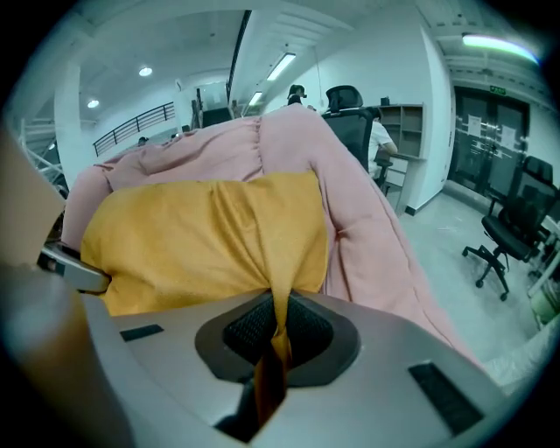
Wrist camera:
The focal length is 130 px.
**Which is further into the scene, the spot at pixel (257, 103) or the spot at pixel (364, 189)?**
spot at pixel (257, 103)

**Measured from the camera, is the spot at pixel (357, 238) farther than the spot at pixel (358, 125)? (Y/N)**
N.

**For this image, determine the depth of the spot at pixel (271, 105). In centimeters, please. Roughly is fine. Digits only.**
346

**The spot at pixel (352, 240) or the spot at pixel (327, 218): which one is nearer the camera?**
spot at pixel (352, 240)

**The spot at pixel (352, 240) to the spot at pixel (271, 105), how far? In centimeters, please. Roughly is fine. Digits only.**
512

